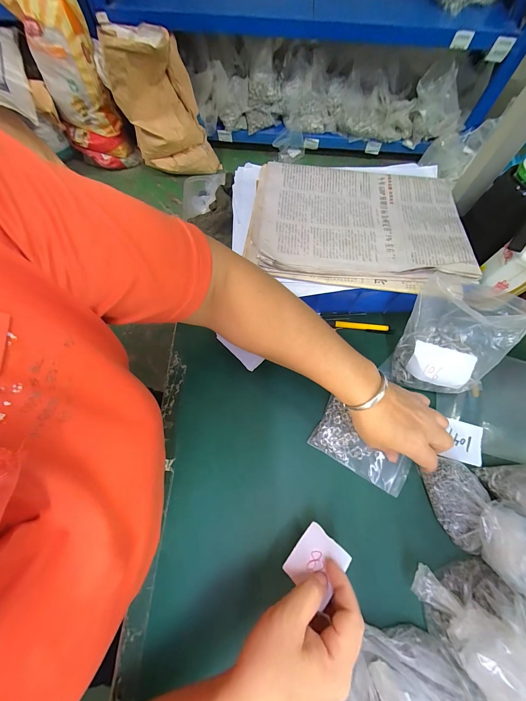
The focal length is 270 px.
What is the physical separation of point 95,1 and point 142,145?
58.3cm

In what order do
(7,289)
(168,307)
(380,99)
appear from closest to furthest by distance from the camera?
(7,289)
(168,307)
(380,99)

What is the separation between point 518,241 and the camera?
0.309 meters

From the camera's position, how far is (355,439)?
344 mm

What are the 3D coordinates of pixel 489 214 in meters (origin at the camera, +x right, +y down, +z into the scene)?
(0.311, -0.188, 0.350)

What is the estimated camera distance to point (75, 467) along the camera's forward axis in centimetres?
18.0

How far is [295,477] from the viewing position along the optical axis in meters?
0.336

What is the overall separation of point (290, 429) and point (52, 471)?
25.2 cm

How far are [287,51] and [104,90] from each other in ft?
3.490

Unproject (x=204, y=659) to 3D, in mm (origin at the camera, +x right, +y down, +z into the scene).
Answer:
(-56, 304, 271)

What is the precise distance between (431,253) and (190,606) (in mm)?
491

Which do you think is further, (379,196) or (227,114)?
(227,114)

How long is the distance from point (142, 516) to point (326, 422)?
0.225m

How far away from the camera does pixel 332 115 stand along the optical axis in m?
1.448

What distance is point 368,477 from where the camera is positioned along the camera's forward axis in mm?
329

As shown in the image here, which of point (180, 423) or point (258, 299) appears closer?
point (258, 299)

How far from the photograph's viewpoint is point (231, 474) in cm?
34.1

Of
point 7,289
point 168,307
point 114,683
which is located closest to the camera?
point 7,289

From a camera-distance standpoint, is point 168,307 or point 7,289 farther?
point 168,307

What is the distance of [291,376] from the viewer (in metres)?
0.376

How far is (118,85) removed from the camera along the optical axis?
4.573ft

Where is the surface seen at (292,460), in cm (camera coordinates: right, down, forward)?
(3.8, 14.0, 34.3)

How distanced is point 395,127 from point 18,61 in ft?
6.900
